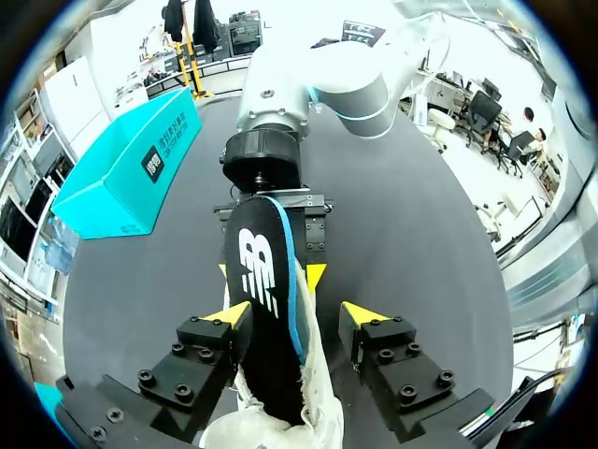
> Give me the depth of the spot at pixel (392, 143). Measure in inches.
That's 16 in.
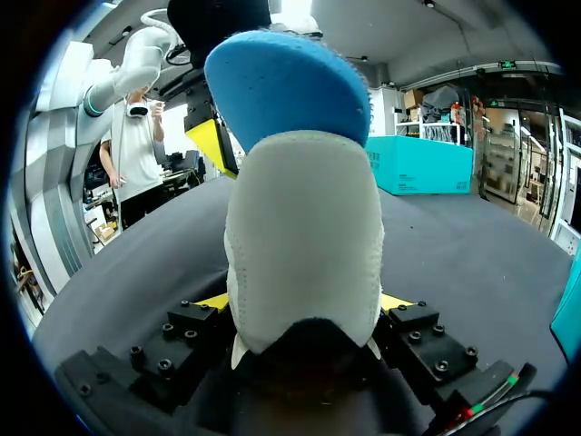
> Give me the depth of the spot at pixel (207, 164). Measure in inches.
That's 79 in.
